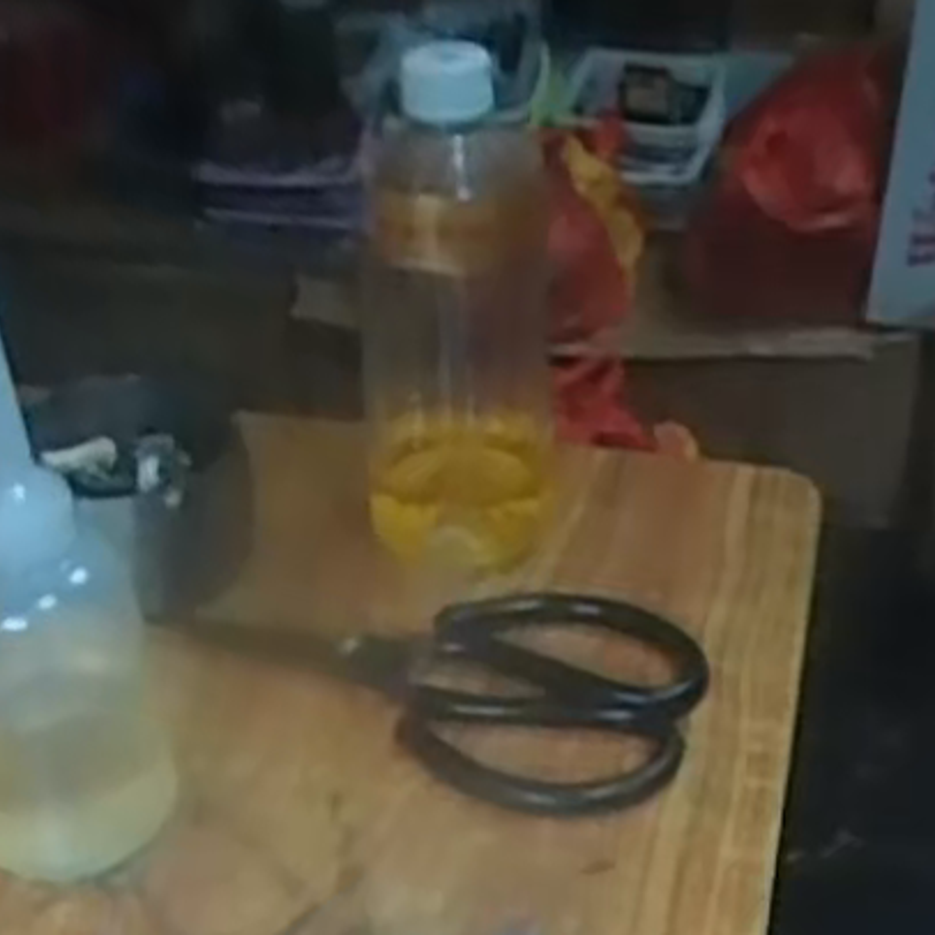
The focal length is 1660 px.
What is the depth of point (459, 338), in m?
0.56
